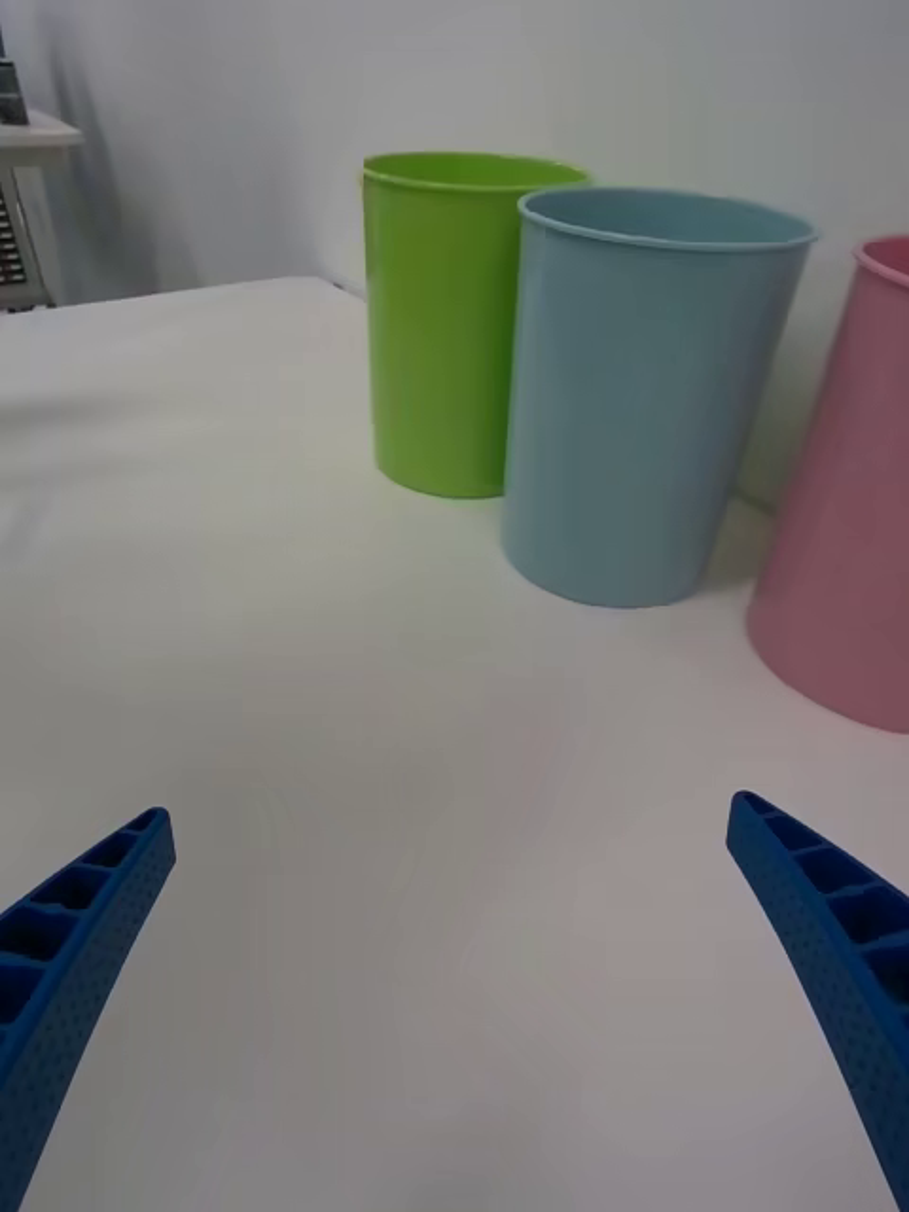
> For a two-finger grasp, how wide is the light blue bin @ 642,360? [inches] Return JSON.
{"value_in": 5.5}
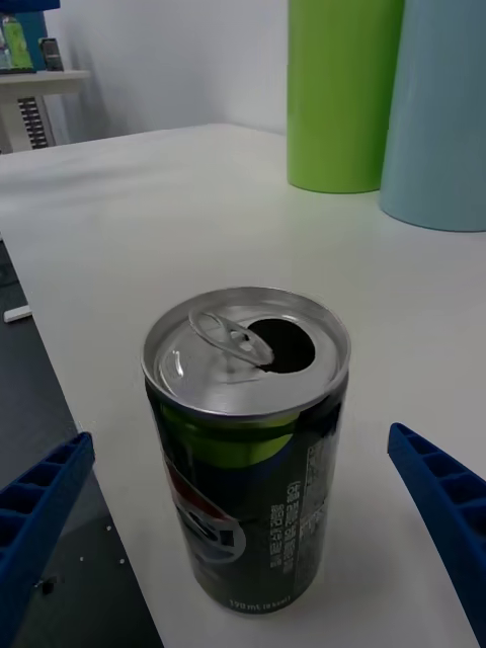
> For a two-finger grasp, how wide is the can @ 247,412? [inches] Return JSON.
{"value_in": 1.9}
